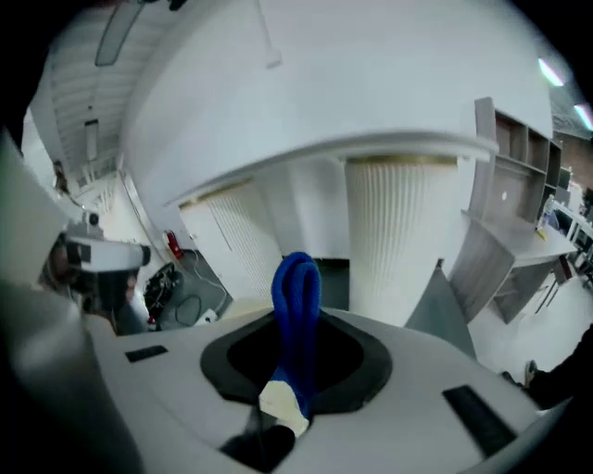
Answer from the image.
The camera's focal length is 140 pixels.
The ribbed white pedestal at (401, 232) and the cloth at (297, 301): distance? Close to 26.2 cm.
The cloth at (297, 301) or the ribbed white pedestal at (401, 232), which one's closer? Closer: the cloth
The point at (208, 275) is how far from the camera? Depth: 121.1 cm.
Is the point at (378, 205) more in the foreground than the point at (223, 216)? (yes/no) Yes
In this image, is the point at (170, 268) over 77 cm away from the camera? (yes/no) Yes
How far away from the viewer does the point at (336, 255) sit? The camera is 92.7 cm from the point at (336, 255).
